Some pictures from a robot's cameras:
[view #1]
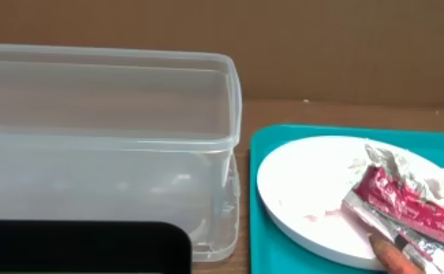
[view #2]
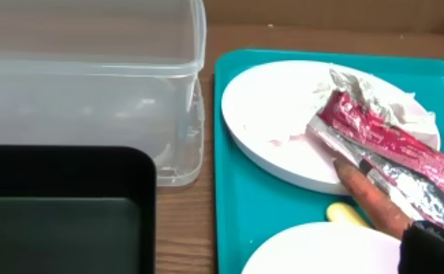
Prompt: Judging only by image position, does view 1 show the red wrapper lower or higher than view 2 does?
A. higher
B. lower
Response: B

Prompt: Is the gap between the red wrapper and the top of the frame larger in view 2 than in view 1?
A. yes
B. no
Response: B

